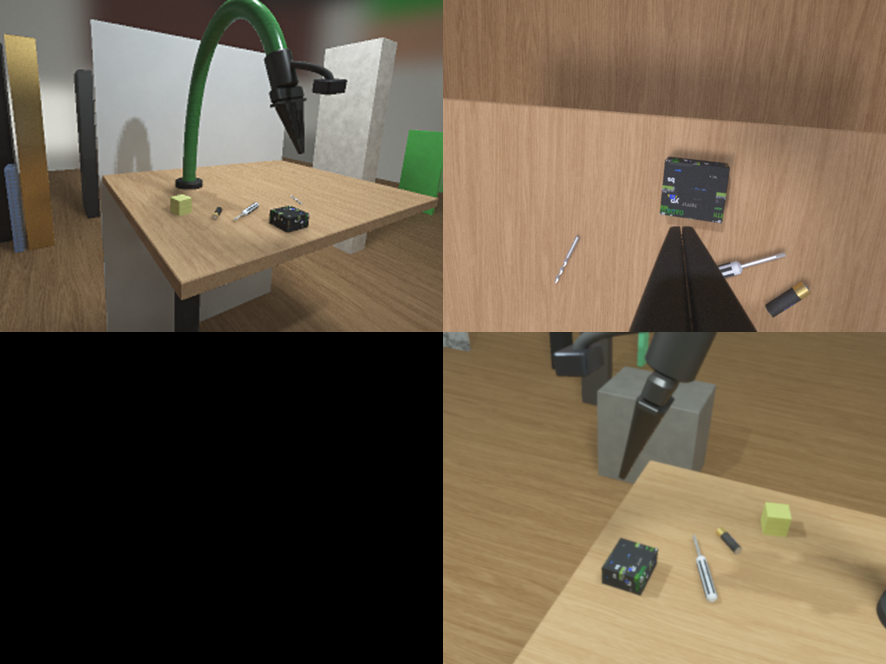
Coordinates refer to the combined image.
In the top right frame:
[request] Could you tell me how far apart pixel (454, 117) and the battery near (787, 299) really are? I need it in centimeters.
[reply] 44.6cm
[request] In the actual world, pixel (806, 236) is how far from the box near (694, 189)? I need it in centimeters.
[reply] 13.8cm
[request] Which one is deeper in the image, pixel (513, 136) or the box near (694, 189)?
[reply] pixel (513, 136)
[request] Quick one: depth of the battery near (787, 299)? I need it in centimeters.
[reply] 27.5cm
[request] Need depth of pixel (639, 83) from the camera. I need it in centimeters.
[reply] 106.6cm
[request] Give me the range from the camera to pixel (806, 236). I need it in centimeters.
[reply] 27.5cm
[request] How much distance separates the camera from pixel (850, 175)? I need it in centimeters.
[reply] 25.9cm
